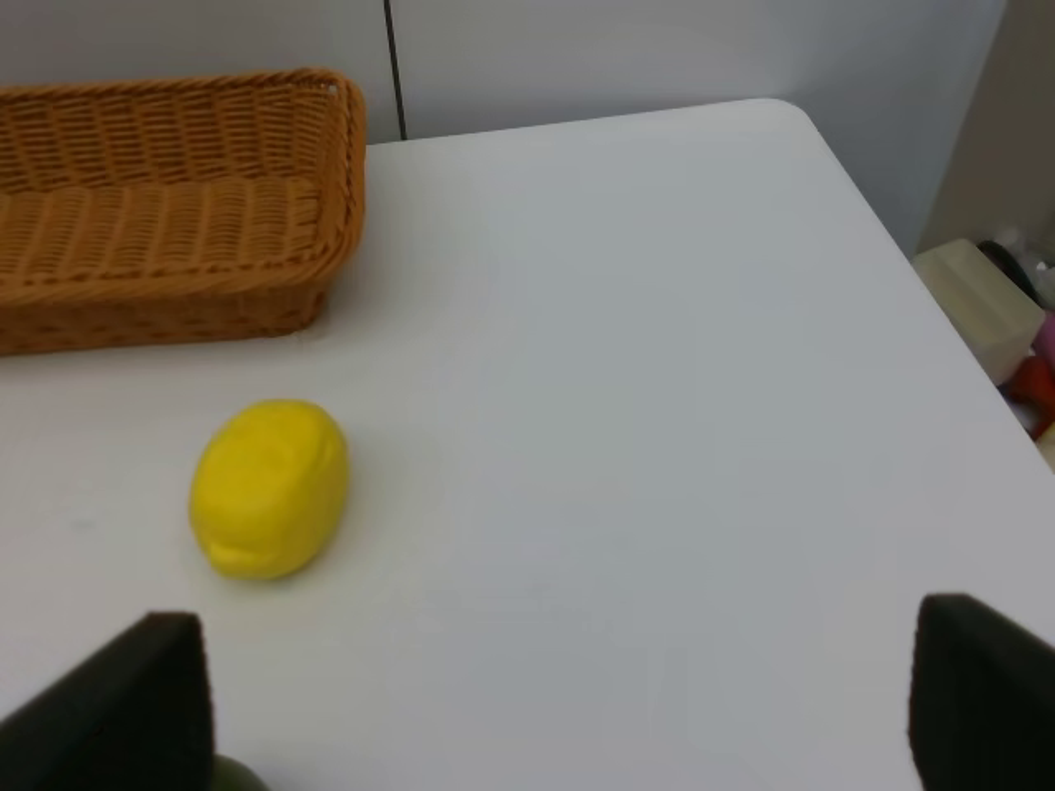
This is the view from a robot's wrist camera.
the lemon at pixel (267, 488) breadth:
6.6 cm
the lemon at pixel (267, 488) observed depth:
40.2 cm
